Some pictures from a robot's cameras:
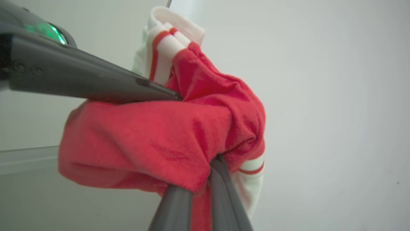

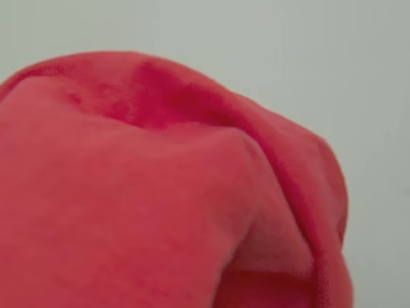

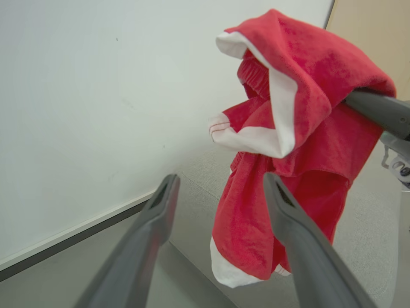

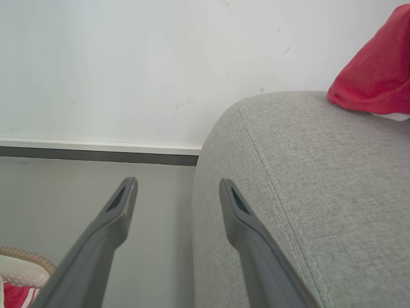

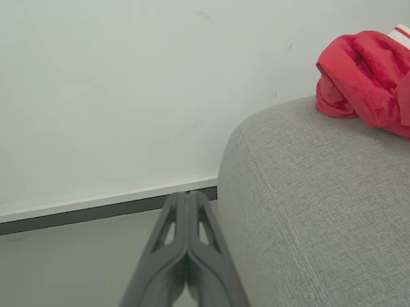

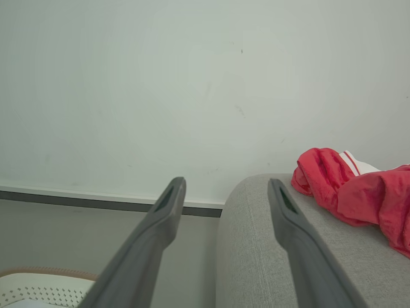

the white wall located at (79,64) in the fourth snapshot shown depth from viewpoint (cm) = 46.4
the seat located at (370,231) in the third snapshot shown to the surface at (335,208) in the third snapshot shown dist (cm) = 38.2
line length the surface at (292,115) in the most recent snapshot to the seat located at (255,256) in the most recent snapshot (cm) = 50.3
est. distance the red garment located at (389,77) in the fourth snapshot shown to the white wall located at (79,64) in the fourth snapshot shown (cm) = 54.8
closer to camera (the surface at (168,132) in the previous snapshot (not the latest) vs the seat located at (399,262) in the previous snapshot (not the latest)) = seat located at (399,262) in the previous snapshot (not the latest)
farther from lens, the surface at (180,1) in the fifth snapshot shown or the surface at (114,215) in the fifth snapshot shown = surface at (114,215) in the fifth snapshot shown
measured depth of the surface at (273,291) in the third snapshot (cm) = 38.4
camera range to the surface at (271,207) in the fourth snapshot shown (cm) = 15.9
